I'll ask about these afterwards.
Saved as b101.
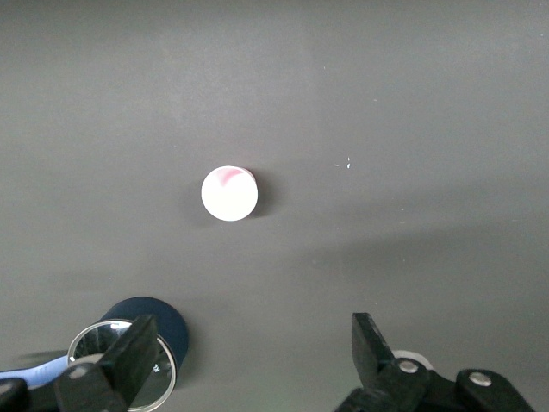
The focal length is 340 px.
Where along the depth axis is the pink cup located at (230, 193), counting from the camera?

Roughly 49.5 cm.

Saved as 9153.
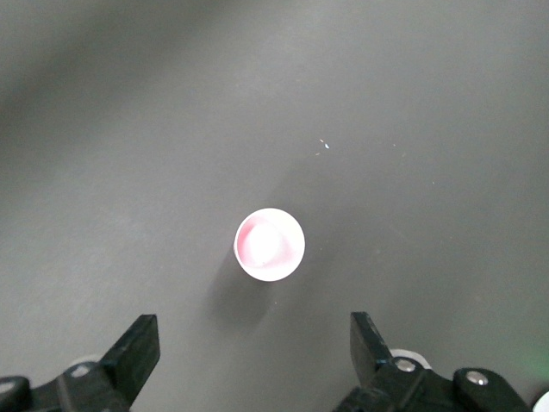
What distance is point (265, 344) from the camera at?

Roughly 40.8 cm.

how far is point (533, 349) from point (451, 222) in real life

Roughly 23.9 cm.

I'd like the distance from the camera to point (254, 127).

Roughly 44.8 cm.

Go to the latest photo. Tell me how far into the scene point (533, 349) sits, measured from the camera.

Roughly 51.1 cm.

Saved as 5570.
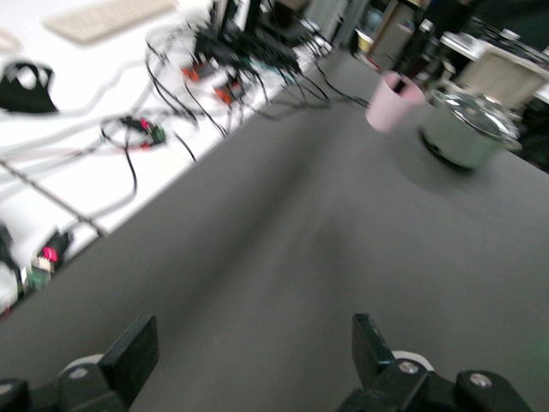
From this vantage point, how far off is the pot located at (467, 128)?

Roughly 96.9 cm.

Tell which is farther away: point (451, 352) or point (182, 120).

Point (182, 120).

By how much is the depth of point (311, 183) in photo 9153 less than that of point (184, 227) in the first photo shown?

8.9 cm.

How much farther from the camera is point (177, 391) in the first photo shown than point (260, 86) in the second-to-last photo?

15.6 cm.

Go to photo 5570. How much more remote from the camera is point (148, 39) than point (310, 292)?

Roughly 35.4 cm.

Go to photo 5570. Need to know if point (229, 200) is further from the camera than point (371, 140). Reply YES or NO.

NO.

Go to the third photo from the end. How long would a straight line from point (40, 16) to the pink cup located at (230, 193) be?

Roughly 37.7 cm.

